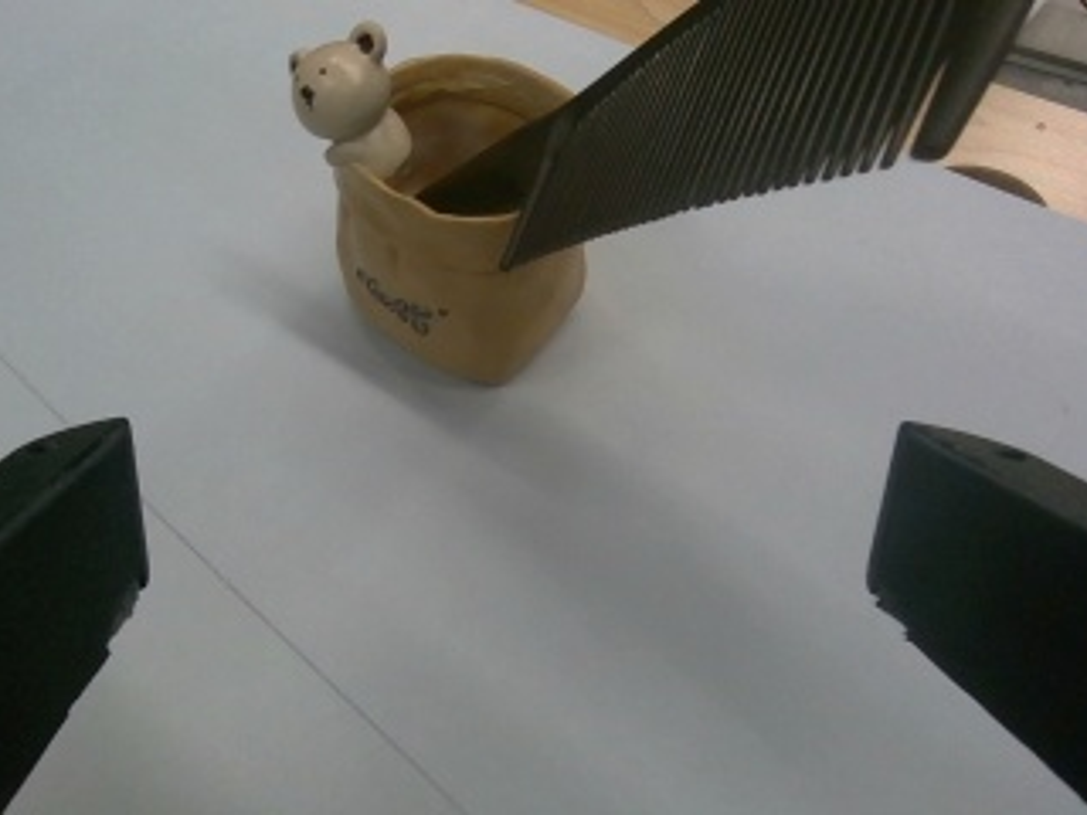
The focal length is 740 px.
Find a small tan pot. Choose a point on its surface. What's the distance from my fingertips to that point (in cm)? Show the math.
Where the fingertips would meet: at (495, 449), depth ≈ 11.2 cm
Small tan pot: at (470, 314), depth ≈ 21.9 cm
Ahead = object depth - fingertip depth = 21.9 - 11.2 = 10.7 cm
Right of the fingertips ≈ 0.1 cm
Down from the fingertips ≈ -3.4 cm
Total distance = √(ahead² + right² + down²) = √(10.7² + 0.1² + (-3.4)²) = 11.2 cm
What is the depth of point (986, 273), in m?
0.264
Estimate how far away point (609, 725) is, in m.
0.194
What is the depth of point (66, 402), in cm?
26.4
